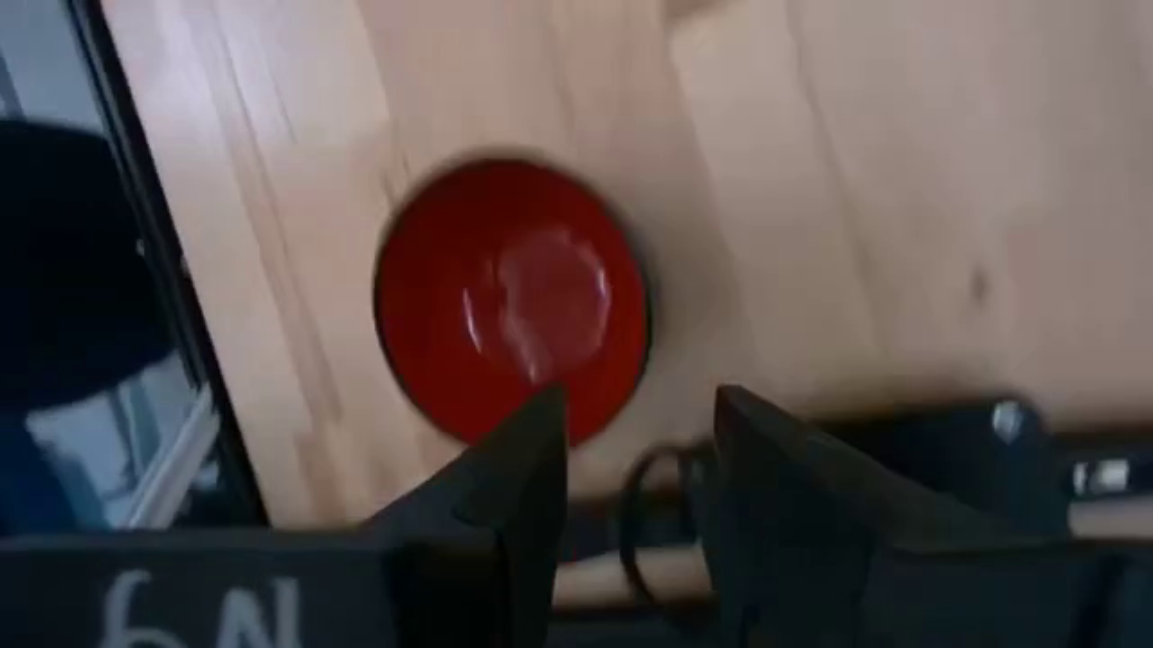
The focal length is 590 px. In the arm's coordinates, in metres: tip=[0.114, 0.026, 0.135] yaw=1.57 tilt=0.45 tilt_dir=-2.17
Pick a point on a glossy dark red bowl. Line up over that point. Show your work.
Glossy dark red bowl: at (510, 296)
Where the gripper would land: (730, 329)
Gap right in the image ≈ -0.086 m
Gap up in the image ≈ 0.014 m
Image right, in the arm's axes = (cos(yaw), sin(yaw)) = (cos(1.57), sin(1.57)) = (0.001, 1.000)
Image up, in the arm's axes = (-sin(yaw), cos(yaw)) = (-1.000, 0.001)
Move = gap right × image right + gap up × image up = -0.086 × (0.001, 1.000) + 0.014 × (-1.000, 0.001) = (-0.014, -0.086) m
New position = tip + move = (0.114, 0.026) + (-0.014, -0.086) = (0.100, -0.060) m
Length of the move = √((-0.014)² + (-0.086)²) = 0.087 m
Lined up already (within 0.02 m)? 0.087 ≥ 0.02, so no
